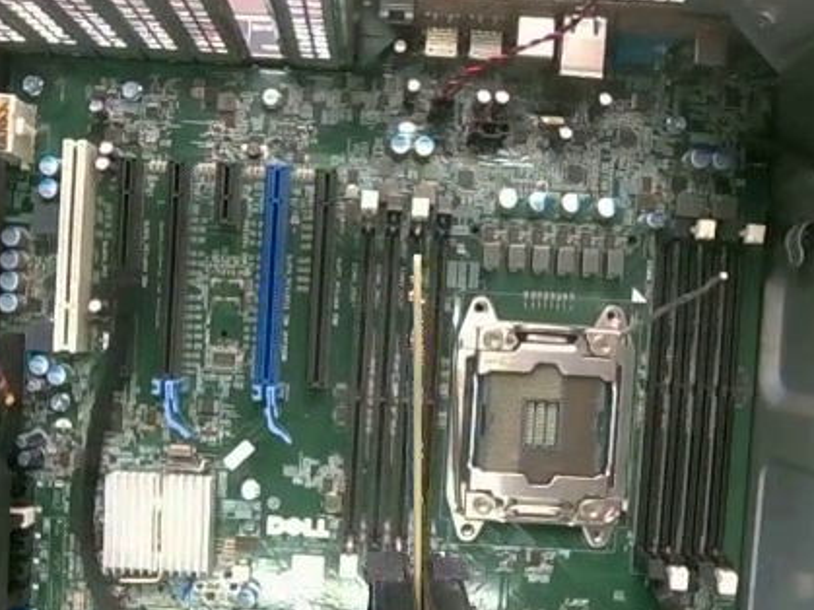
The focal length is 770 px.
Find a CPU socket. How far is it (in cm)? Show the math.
Location: (541, 391)
Edges: (534, 523), (546, 326)
Size in pixels = √((546 - 534)² + (523 - 326)²) = 197 px
Actual size ≈ 8.4 cm
Depth = focal length · actual size / size in pixels = 770 · 8.4 / 197 = 32.8 cm
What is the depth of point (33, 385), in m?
0.32
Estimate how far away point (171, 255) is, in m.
0.32
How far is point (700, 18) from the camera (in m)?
0.30
